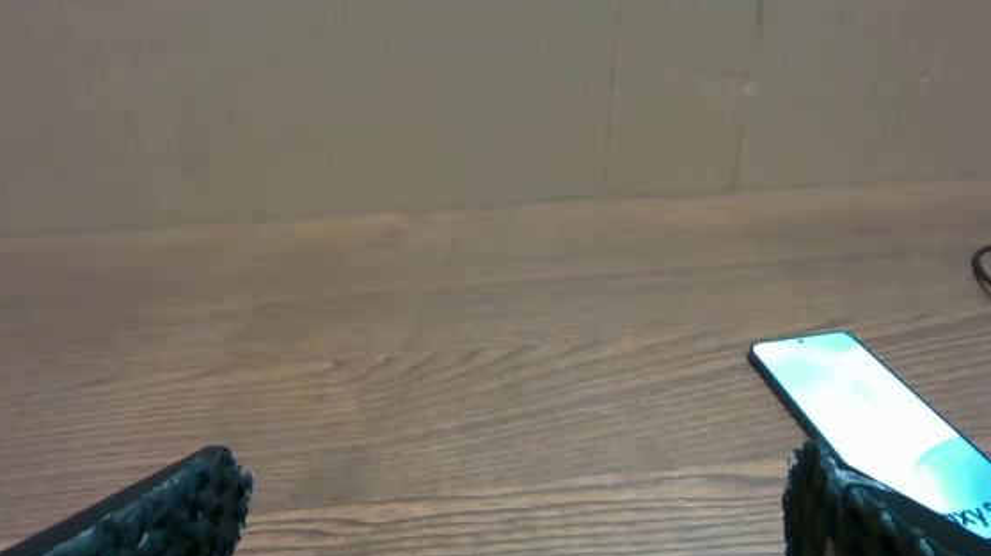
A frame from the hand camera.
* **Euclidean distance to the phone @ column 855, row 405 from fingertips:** 0.31 m
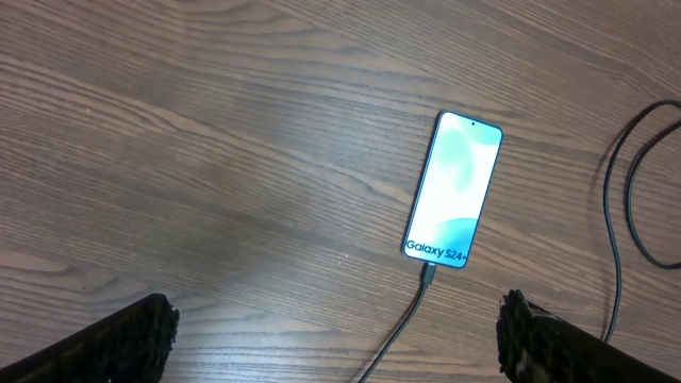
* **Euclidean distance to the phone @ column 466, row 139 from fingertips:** 0.31 m
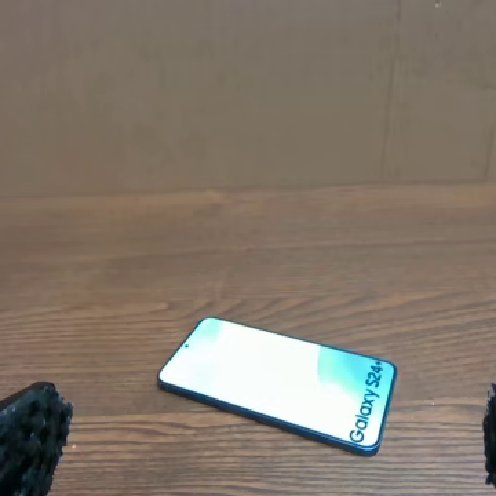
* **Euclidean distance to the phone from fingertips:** 0.21 m
